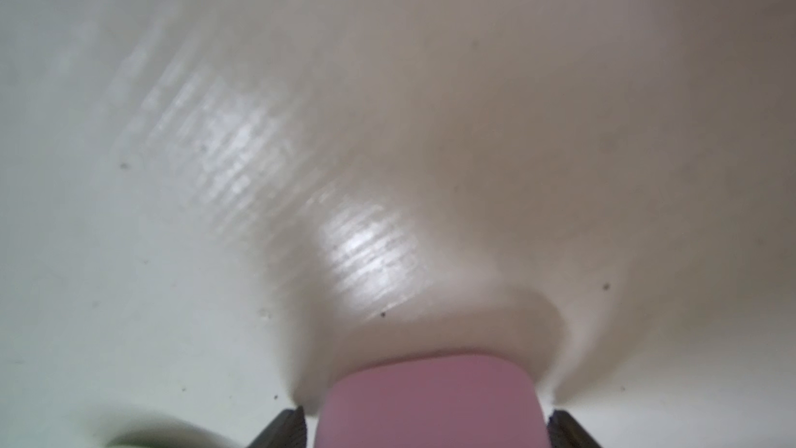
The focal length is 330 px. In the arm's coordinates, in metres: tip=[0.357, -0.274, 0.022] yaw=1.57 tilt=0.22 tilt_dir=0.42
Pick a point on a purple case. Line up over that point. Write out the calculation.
Purple case: pixel (428, 447)
Where the gripper would land: (422, 402)
Gap right in the picture ≈ 0.000 m
Gap up in the picture ≈ 0.025 m (measured parallel to the ground, though from here the point appears below the landing spot)
Picture right, in the arm's axes = (cos(yaw), sin(yaw)) = (cos(1.57), sin(1.57)) = (0.001, 1.000)
Picture up, in the arm's axes = (-sin(yaw), cos(yaw)) = (-1.000, 0.001)
Move = gap right × picture right + gap up × picture up = 0.000 × (0.001, 1.000) + 0.025 × (-1.000, 0.001) = (-0.025, 0.000) m
Target = tip + move = (0.357, -0.274) + (-0.025, 0.000) = (0.332, -0.274) m
Distance to move = √((-0.025)² + 0.000²) = 0.025 m
Lined up to begin with (within 0.02 m)? 0.025 ≥ 0.02, so no
